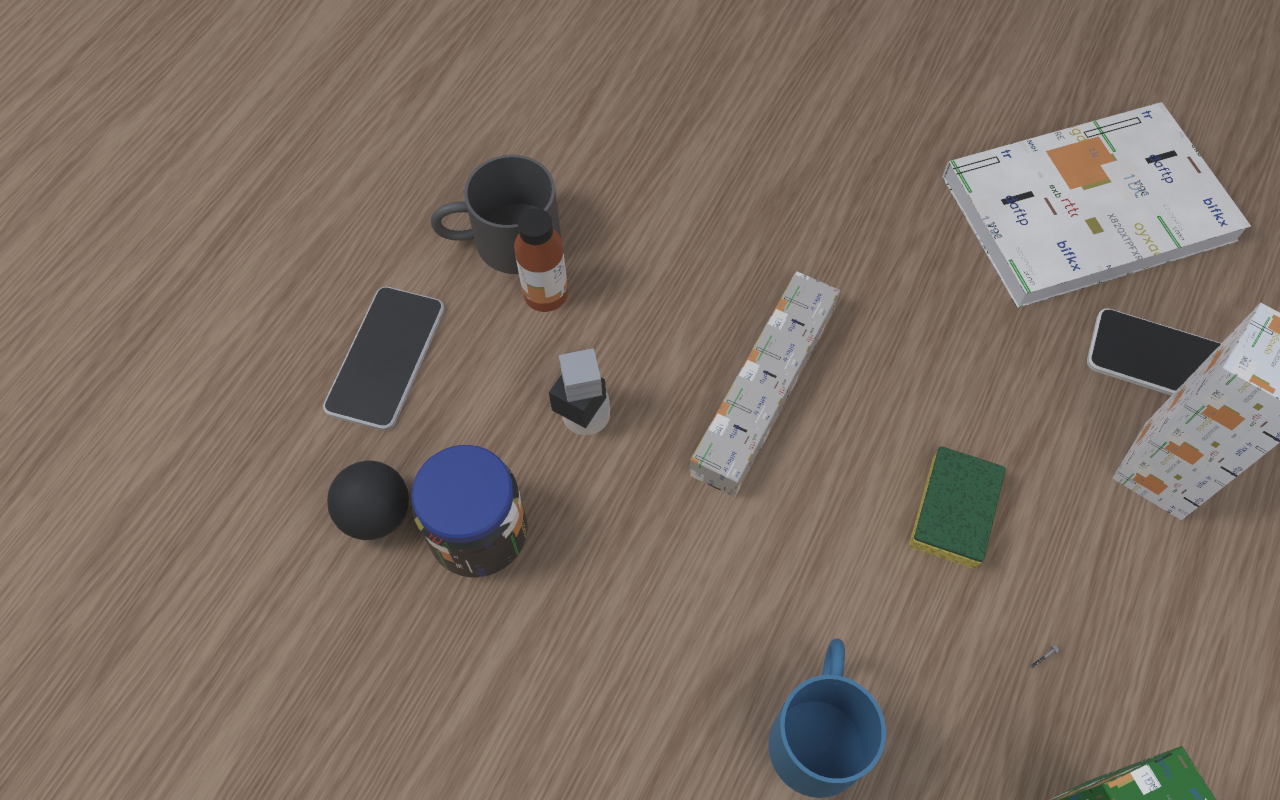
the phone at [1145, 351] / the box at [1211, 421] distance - 195 millimeters.
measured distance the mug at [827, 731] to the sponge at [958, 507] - 218 millimeters.
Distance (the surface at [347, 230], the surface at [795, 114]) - 478 millimeters.
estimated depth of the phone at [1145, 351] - 994 millimeters.
